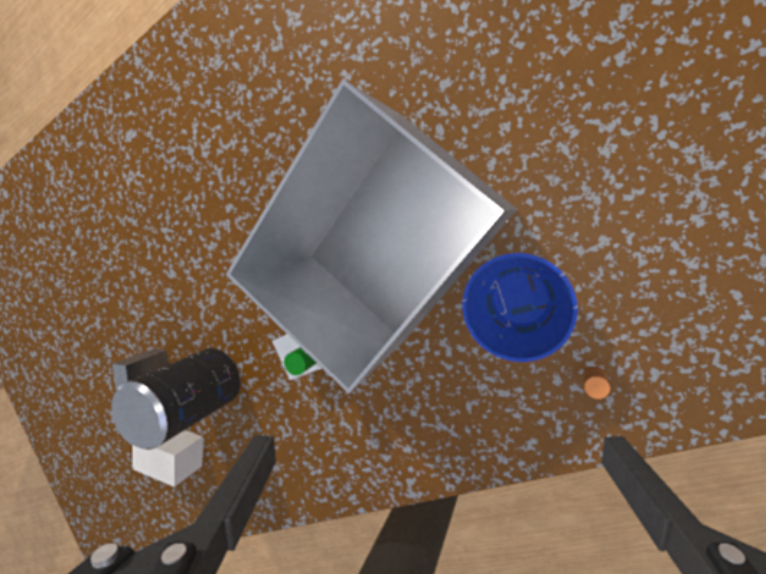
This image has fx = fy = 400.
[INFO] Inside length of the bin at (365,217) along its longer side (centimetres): 17.1
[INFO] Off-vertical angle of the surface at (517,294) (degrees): 90
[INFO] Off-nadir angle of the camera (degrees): 25
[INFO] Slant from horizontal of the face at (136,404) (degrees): 0
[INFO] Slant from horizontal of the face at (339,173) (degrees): 90
